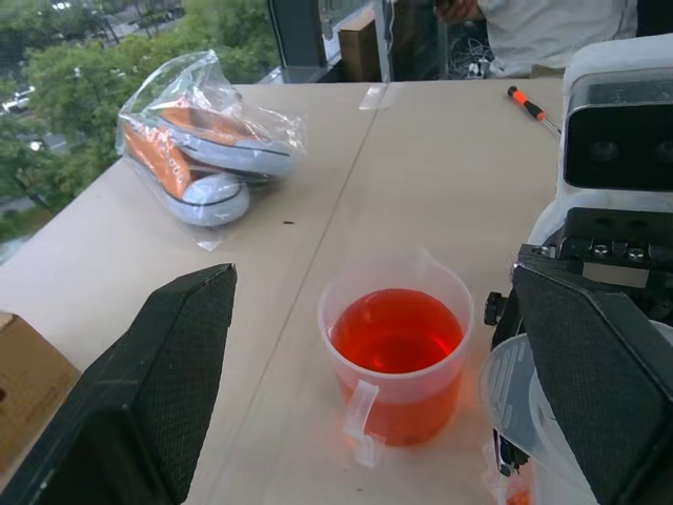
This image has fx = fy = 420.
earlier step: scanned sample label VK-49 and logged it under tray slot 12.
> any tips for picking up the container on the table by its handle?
grip the handle firmly and keep it level so nothing spills.
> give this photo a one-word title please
workbench
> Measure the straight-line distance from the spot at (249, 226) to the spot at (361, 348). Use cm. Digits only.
22.4
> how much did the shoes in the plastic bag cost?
can't tell from the photo
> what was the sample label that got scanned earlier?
the scanned sample label was VK-49.
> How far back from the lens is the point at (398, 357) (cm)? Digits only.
26.0
